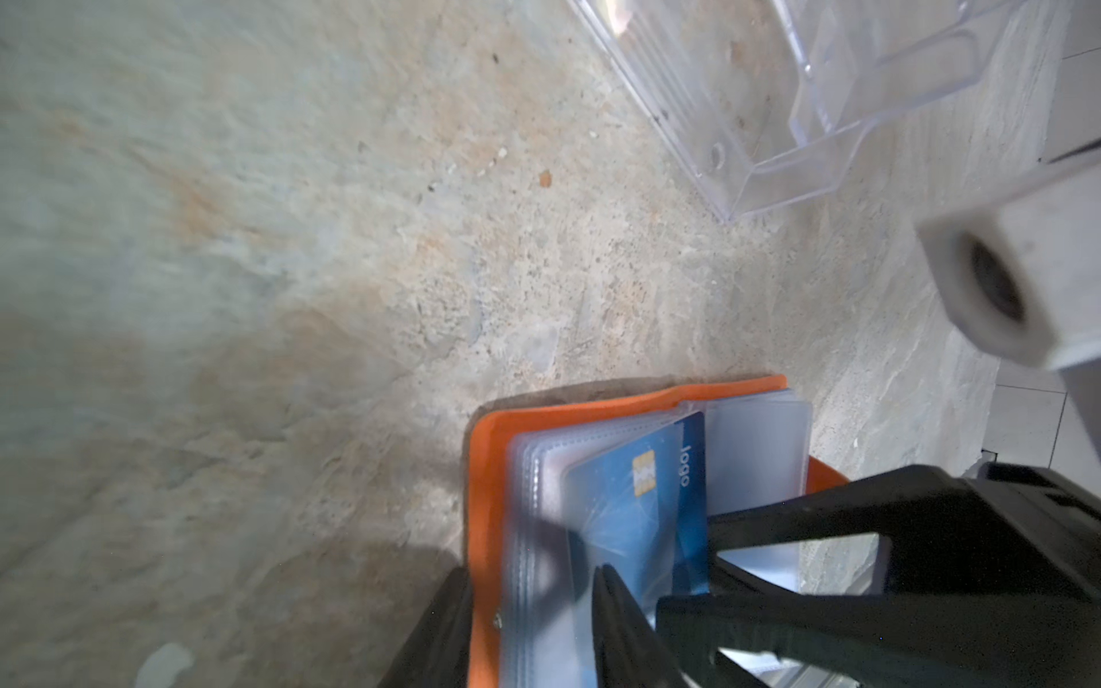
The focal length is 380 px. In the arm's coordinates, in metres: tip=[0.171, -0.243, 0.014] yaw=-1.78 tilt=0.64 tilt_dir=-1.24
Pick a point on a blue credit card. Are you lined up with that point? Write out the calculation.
Blue credit card: pixel (631, 506)
Spot straight below the gripper: (516, 576)
Offset right in the image ≈ 0.038 m
Offset up in the image ≈ 0.008 m
Image right, in the arm's axes = (cos(yaw), sin(yaw)) = (cos(-1.78), sin(-1.78)) = (-0.208, -0.978)
Image up, in the arm's axes = (-sin(yaw), cos(yaw)) = (0.978, -0.208)
Move = offset right × image right + offset up × image up = 0.038 × (-0.208, -0.978) + 0.008 × (0.978, -0.208) = (0.000, -0.039) m
Goal = tip + move = (0.171, -0.243) + (0.000, -0.039) = (0.171, -0.282) m
Length of the move = √(0.000² + (-0.039)²) = 0.039 m
Lined up (within 0.02 m)? 0.039 ≥ 0.02, so no
